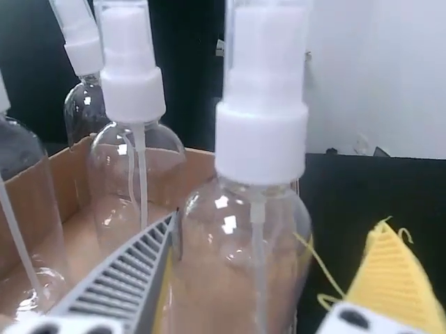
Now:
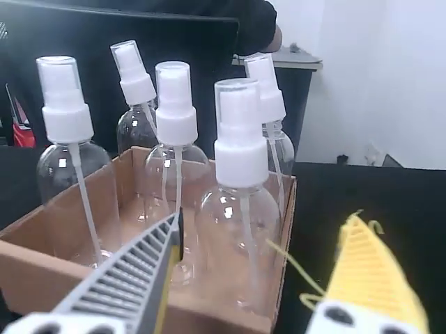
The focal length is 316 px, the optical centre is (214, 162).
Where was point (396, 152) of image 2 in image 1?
[386, 144]
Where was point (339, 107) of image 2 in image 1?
[327, 99]
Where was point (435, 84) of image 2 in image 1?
[427, 73]
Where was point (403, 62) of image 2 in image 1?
[393, 51]
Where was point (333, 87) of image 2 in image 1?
[321, 78]
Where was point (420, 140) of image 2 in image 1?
[411, 131]
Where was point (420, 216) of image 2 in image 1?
[437, 212]
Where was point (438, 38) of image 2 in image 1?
[430, 25]
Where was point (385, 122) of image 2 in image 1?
[375, 114]
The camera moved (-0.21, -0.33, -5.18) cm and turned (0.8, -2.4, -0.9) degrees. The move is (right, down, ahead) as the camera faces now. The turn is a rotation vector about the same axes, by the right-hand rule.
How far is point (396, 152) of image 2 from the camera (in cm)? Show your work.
Same point in image 1: (386, 144)
Lens distortion: small
Without the rotation = (386, 144) rotated by (-0.8, 2.4, 0.9) degrees = (404, 151)
Disparity in x = 404 - 396 = 8 px, too small to triangulate
Estimated depth ≈ 119.3 cm
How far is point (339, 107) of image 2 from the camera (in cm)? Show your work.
Same point in image 1: (327, 99)
Lens distortion: small
Without the rotation = (327, 99) rotated by (-0.8, 2.4, 0.9) degrees = (343, 105)
Disparity in x = 343 - 339 = 4 px, too small to triangulate
Estimated depth ≈ 149.0 cm
